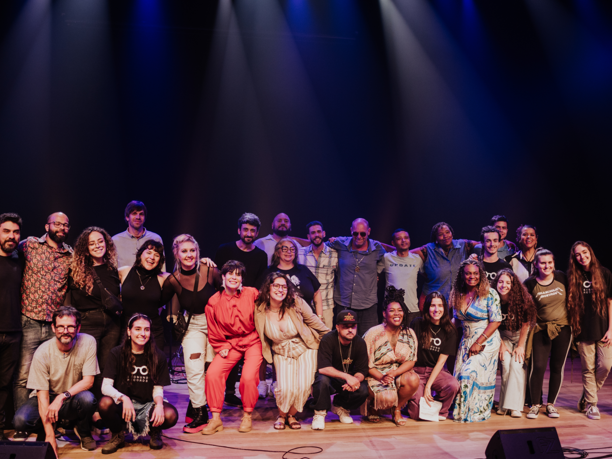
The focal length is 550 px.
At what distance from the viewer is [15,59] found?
683 centimetres

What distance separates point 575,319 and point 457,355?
3.36 feet

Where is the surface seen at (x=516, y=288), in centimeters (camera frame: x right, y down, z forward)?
(177, 50, 459)

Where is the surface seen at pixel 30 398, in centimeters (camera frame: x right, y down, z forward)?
(-191, 118, 380)

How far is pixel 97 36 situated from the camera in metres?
6.95

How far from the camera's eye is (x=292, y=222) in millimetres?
7263

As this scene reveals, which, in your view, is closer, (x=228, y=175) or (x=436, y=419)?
(x=436, y=419)

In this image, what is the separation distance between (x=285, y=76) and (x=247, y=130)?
0.88 m

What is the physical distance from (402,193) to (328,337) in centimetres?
355

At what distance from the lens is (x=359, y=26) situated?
24.2 feet

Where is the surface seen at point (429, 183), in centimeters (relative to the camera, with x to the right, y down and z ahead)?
(170, -63, 757)

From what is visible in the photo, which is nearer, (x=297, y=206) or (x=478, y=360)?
(x=478, y=360)

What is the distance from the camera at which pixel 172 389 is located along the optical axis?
5.52m

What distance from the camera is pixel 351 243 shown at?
5561 mm

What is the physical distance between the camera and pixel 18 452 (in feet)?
9.54

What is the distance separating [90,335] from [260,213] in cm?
347

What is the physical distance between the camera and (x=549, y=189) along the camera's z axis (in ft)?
24.9

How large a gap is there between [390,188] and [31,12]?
4986 mm

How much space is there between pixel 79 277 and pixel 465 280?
306cm

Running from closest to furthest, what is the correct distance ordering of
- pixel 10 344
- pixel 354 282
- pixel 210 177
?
pixel 10 344 → pixel 354 282 → pixel 210 177

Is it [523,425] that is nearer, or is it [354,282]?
[523,425]

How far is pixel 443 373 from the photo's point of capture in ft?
14.9

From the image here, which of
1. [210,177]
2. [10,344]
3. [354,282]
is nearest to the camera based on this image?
[10,344]
